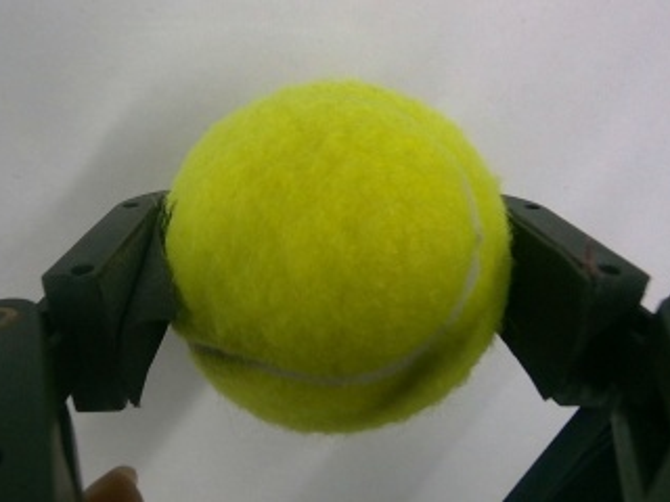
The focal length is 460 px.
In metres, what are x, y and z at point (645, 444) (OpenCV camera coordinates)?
(0.047, 0.029, 0.071)

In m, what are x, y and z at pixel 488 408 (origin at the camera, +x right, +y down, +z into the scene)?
(0.057, 0.059, 0.172)

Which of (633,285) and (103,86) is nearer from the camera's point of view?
(633,285)

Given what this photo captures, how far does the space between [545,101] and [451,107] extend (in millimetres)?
32

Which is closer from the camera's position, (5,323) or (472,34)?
(5,323)

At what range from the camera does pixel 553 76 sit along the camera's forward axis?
0.470 ft

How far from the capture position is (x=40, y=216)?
0.11m

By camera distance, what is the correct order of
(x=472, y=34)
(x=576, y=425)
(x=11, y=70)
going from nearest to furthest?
(x=11, y=70), (x=472, y=34), (x=576, y=425)

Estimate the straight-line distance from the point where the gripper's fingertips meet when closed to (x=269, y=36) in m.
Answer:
0.05

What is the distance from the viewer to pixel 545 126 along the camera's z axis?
147 millimetres

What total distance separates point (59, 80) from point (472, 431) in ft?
0.57

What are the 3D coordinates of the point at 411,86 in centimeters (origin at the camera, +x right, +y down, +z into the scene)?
(2.1, -4.7, 13.1)

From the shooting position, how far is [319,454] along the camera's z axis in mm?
155

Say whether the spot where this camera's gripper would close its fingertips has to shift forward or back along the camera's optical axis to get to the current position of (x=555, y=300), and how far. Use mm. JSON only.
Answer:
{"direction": "back", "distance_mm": 22}

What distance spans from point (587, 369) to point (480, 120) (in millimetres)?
83

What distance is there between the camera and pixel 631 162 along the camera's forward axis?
0.16 metres

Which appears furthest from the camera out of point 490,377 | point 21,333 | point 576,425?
point 576,425

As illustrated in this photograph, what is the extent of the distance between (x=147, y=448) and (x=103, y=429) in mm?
15

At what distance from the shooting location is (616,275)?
3.10 inches

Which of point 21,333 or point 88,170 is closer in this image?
point 21,333

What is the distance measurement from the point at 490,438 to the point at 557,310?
0.366 feet

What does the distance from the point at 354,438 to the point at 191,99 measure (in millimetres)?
121

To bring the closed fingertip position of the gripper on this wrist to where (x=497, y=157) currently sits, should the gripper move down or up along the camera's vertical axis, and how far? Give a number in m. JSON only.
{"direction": "up", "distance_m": 0.024}

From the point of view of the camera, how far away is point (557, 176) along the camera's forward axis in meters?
0.15

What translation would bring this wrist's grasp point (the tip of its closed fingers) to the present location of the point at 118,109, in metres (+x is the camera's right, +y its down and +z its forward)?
(-0.051, -0.031, 0.001)

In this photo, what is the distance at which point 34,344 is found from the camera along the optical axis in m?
0.06

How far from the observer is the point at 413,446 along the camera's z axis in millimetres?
167
